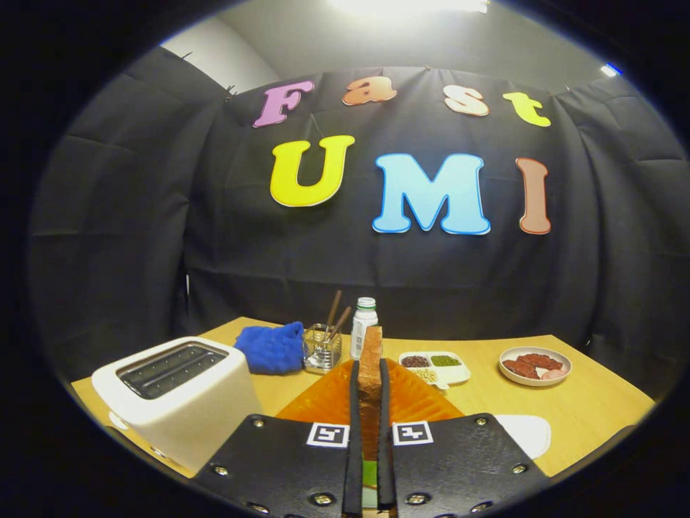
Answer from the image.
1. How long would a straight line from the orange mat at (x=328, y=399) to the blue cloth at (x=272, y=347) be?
45.3 centimeters
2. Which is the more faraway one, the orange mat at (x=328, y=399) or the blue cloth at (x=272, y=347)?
the blue cloth
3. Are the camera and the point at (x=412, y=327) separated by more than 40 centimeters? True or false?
true
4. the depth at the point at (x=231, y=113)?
88.1 centimeters
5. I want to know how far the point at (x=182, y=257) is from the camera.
91.4 centimeters
